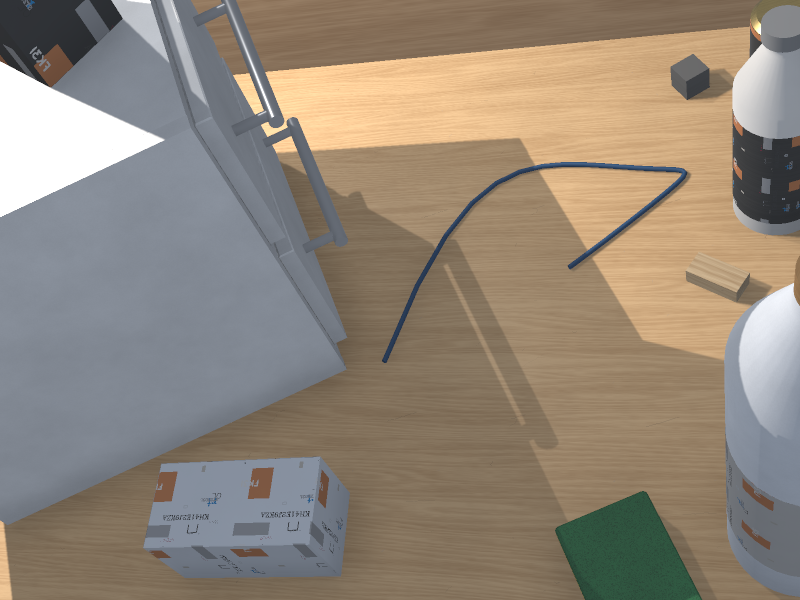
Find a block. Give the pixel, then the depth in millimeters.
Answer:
(717, 276), 771 millimeters

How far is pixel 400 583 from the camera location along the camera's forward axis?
72.3 centimetres

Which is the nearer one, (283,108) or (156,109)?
(156,109)

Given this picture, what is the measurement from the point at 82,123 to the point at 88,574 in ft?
1.217

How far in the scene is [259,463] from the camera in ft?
2.380

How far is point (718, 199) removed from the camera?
82.5 centimetres

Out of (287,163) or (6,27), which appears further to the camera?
(287,163)

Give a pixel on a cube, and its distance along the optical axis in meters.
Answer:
(690, 76), 0.873 meters

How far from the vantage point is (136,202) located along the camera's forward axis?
624 mm

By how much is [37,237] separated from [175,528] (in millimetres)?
231

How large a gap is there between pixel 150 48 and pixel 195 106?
2.22 inches

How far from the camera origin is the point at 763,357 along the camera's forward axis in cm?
46.2

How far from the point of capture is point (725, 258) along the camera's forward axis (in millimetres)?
794

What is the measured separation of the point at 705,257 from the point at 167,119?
1.387ft

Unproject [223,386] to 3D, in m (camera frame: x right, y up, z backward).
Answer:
(-0.139, -0.068, -0.796)

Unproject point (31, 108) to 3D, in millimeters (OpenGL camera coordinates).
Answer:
(-236, 123, -647)

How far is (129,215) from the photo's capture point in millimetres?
630

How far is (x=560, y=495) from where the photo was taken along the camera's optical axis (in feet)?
2.381

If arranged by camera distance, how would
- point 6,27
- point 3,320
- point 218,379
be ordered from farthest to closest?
point 218,379 → point 3,320 → point 6,27
